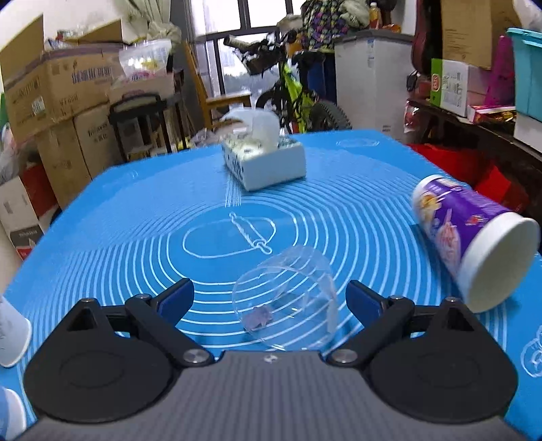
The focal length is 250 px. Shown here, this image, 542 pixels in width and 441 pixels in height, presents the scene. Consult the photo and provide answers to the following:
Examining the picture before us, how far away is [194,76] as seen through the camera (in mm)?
1514

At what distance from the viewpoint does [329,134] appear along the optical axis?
1.715 feet

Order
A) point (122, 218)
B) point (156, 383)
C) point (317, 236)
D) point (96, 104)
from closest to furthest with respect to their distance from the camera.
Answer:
point (156, 383)
point (317, 236)
point (122, 218)
point (96, 104)

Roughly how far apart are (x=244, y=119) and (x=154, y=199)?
17.5cm

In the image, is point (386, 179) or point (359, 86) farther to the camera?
point (359, 86)

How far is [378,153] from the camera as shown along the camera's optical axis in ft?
1.35

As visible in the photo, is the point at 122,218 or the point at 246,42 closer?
the point at 122,218

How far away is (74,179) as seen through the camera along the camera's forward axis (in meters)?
0.64

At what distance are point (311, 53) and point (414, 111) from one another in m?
0.62

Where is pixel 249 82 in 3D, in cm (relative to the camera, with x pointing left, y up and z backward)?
(25.9, 164.2, -265.6)

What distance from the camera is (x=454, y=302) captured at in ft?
0.26

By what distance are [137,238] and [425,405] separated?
0.30 m

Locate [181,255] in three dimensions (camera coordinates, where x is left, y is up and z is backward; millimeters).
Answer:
(89, -33, -237)

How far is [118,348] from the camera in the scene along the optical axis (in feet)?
0.18

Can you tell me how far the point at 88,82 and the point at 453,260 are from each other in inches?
37.70

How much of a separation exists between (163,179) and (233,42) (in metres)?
1.07

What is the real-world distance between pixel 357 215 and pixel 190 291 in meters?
0.19

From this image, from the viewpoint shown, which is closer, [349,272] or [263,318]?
[263,318]

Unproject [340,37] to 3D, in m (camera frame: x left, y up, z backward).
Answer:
(-0.459, 1.222, -1.308)

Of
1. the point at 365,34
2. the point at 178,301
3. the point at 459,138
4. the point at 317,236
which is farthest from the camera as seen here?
the point at 365,34

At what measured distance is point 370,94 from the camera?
46.61 inches

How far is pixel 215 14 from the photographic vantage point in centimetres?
211.1

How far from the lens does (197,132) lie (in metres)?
1.76
